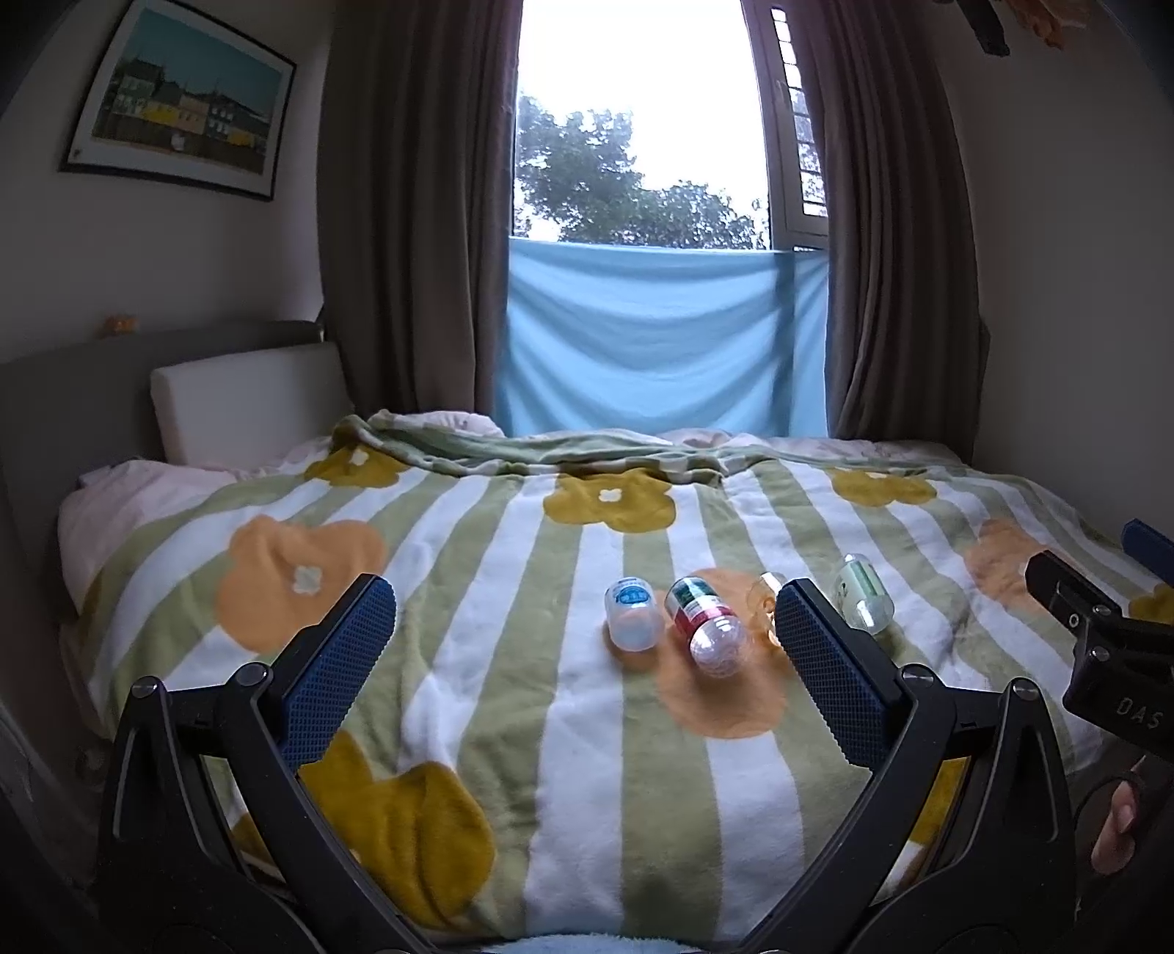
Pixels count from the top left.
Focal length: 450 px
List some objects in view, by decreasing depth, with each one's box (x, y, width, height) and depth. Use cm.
light blue cloth: [494, 238, 334, 199], 136.5 cm
brown curtain: [787, 0, 198, 460], 109.7 cm
white pillow: [390, 410, 116, 28], 106.2 cm
brown curtain: [318, 0, 204, 415], 103.9 cm
white pillow: [150, 343, 203, 127], 80.7 cm
clear plastic bottle: [604, 577, 60, 75], 45.3 cm
clear plastic bottle: [834, 554, 60, 83], 43.5 cm
clear plastic bottle: [665, 577, 83, 101], 40.8 cm
striped floral blanket: [74, 415, 1100, 530], 30.4 cm

